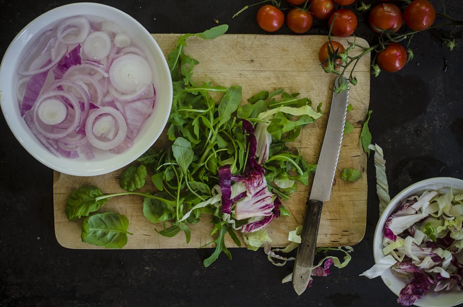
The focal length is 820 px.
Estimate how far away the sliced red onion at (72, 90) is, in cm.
83.1
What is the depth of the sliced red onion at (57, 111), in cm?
83.2
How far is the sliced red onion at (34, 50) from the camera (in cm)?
83.7
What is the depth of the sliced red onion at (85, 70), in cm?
83.5
